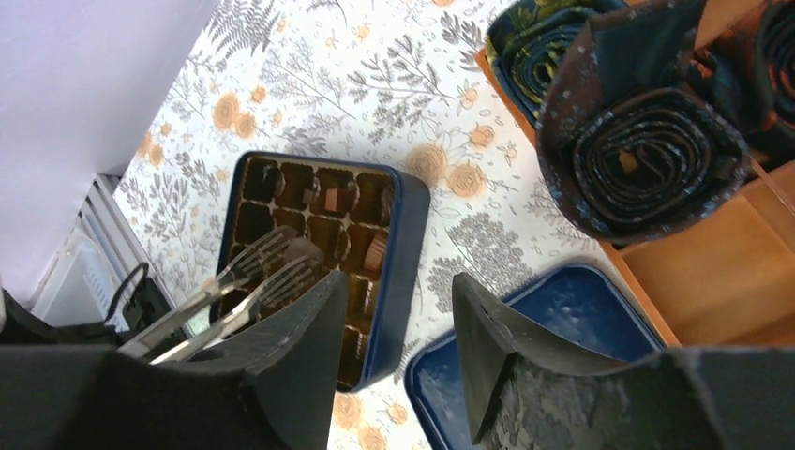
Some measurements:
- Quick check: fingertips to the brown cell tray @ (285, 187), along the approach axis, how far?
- 7.5 in
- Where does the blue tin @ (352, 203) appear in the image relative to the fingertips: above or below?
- above
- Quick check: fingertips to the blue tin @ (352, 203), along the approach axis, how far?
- 6.1 in
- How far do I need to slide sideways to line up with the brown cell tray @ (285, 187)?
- left: 4.2 in
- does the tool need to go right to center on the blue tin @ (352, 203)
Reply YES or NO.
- NO
